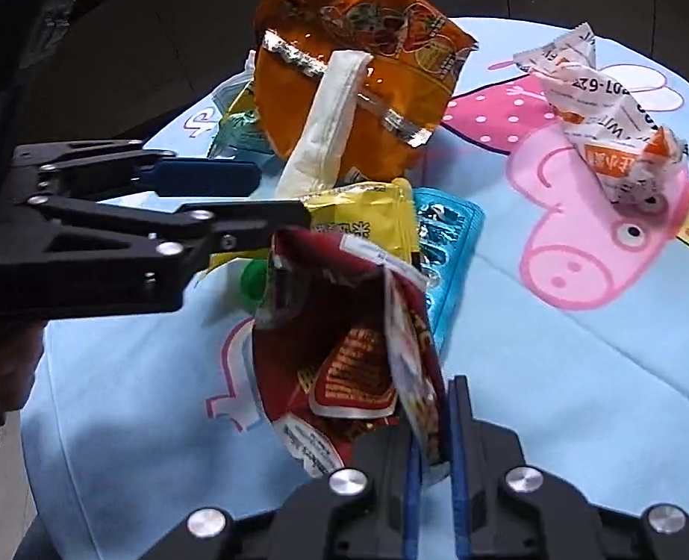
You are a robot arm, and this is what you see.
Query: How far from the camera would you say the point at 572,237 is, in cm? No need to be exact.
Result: 21cm.
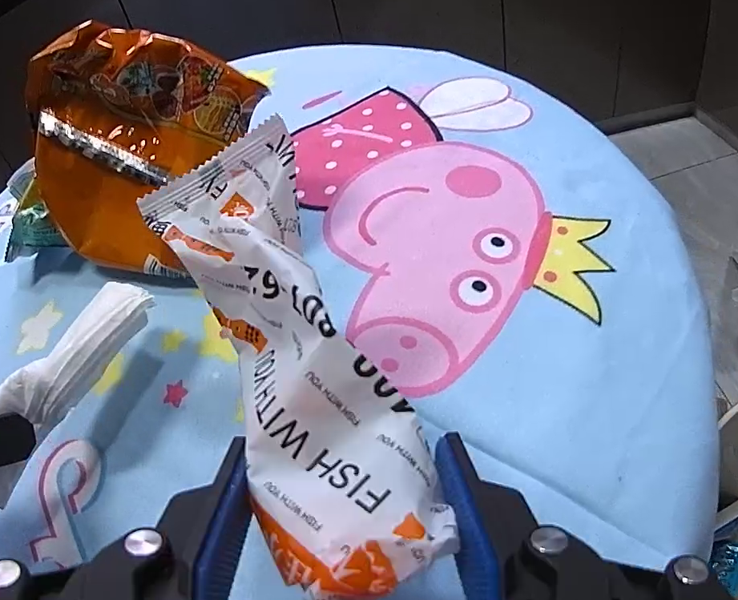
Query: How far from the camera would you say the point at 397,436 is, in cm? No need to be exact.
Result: 11cm.
